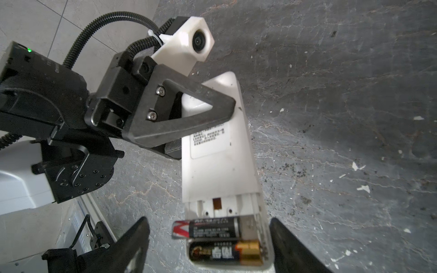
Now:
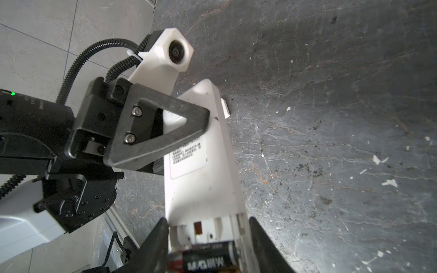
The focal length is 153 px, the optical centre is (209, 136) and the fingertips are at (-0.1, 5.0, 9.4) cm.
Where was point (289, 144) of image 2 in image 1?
[278, 144]
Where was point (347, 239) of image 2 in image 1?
[321, 237]
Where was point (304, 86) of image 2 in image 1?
[299, 90]
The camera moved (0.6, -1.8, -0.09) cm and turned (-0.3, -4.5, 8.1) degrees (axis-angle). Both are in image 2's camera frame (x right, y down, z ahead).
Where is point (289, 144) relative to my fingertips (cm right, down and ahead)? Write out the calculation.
In image 1: (278, 144)
Lens distortion: small
Corrected for the turn = (278, 144) rotated by (0.3, 4.5, -8.1) degrees = (293, 132)
Parallax in y = 132 - 144 = -12 px
Pixels from centre = 132 - 136 = -4 px
Depth = (focal length * move down - pixels from centre * move ahead) / parallax = (153 * (-1.8) - (-4) * (-0.09)) / (-12) = (-275.4 - 0.36) / (-12) = -275.76 / (-12) = 23.0 cm
Right of the camera = (x - centre x) * depth / focal length = (289 - 209) * 23.0 / 153 = 12.0 cm
Down from the camera = (y - centre y) * depth / focal length = (144 - 136) * 23.0 / 153 = 1.2 cm
From the fingertips = (right, down, depth) - fingertips = (12.0, 1.2, 23.0) - (-0.1, 5.0, 9.4) = (12.1, -3.8, 13.6) cm
Between the fingers? no
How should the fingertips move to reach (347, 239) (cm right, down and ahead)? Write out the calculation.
In image 1: (321, 237)
Lens distortion: small
Corrected for the turn = (321, 237) rotated by (0.3, 4.5, -8.1) degrees = (355, 224)
Parallax in y = 224 - 239 = -15 px
Pixels from centre = 224 - 136 = 88 px
Depth = (focal length * move down - pixels from centre * move ahead) / parallax = (153 * (-1.8) - 88 * (-0.09)) / (-15) = (-275.4 - (-7.92)) / (-15) = -267.48 / (-15) = 17.8 cm
Right of the camera ≈ 16.2 cm
Down from the camera ≈ 11.2 cm
From the fingertips = (right, down, depth) - fingertips = (16.2, 11.2, 17.8) - (-0.1, 5.0, 9.4) = (16.3, 6.2, 8.4) cm
Between the fingers? no
